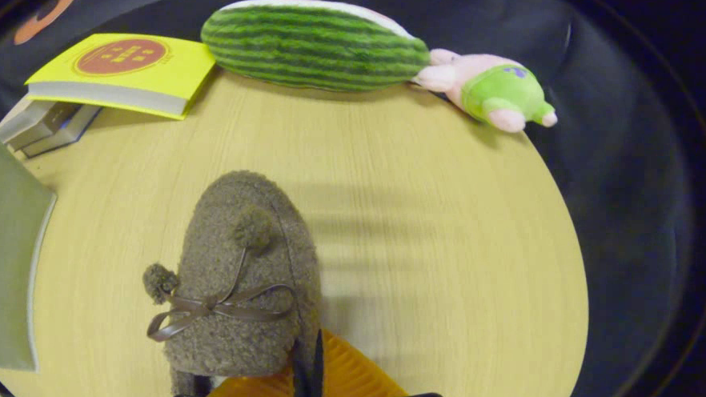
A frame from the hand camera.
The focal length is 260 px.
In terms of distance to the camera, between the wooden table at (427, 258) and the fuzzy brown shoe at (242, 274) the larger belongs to the wooden table.
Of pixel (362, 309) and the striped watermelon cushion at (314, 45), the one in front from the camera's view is pixel (362, 309).
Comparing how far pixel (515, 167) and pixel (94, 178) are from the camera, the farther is pixel (515, 167).
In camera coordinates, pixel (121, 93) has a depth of 19.3 cm.
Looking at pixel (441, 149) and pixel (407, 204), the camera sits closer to pixel (407, 204).
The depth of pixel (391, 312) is 18.7 cm.
